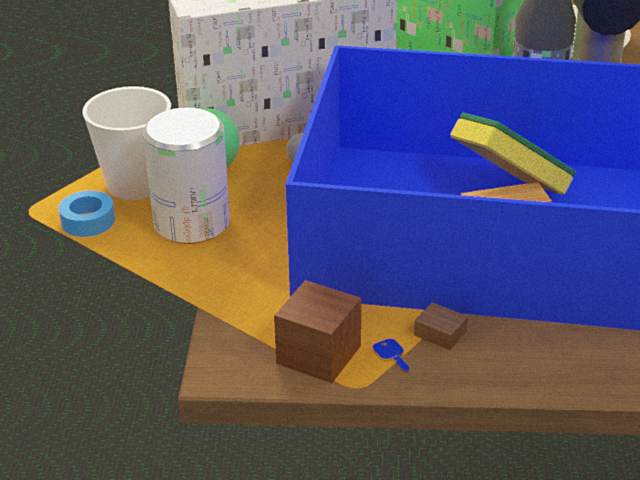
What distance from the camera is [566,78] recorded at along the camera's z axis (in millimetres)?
1189

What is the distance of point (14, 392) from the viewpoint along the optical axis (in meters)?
2.260

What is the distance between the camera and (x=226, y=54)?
1.225 metres

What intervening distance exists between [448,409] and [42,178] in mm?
2065

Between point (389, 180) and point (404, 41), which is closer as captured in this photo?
point (389, 180)

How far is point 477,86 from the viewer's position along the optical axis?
3.973 feet

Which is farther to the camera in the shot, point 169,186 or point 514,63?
point 514,63

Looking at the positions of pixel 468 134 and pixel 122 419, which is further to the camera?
pixel 122 419

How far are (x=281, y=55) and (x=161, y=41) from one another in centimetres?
227.5

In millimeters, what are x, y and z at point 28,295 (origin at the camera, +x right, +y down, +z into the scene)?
(-603, 115, 2500)

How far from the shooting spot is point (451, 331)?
1.007 meters

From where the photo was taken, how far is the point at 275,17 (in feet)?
3.992

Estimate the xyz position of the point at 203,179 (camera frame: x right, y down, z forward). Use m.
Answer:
(-0.107, -0.055, 1.106)

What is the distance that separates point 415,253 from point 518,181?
23.9 centimetres

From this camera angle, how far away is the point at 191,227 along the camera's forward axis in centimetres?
113.1

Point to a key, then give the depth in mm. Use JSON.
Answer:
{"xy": [390, 353], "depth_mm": 1009}

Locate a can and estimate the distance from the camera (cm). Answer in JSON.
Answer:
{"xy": [187, 175], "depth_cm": 109.7}

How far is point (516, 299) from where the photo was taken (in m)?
1.037

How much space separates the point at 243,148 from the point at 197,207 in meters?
0.184
